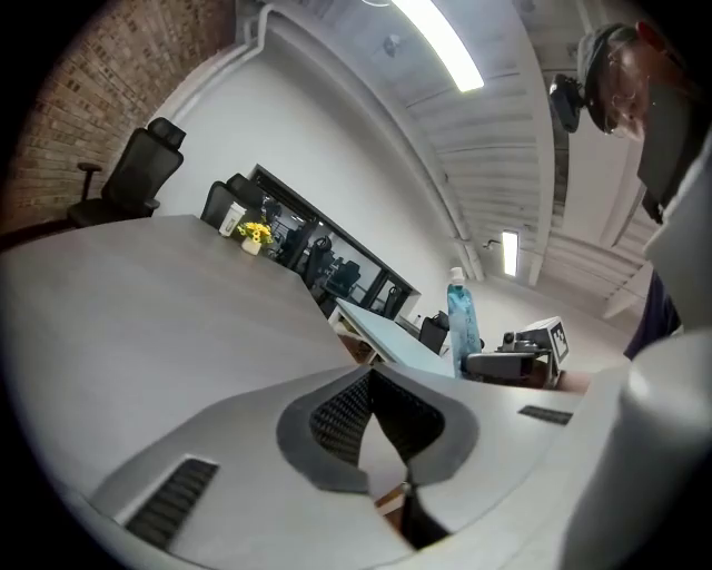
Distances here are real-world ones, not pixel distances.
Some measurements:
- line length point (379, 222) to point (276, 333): 7.3 ft
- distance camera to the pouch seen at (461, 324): 0.6 ft
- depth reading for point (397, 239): 8.7 ft
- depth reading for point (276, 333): 1.2 ft
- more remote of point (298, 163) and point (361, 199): point (361, 199)
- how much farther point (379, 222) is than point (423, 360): 4.7 ft
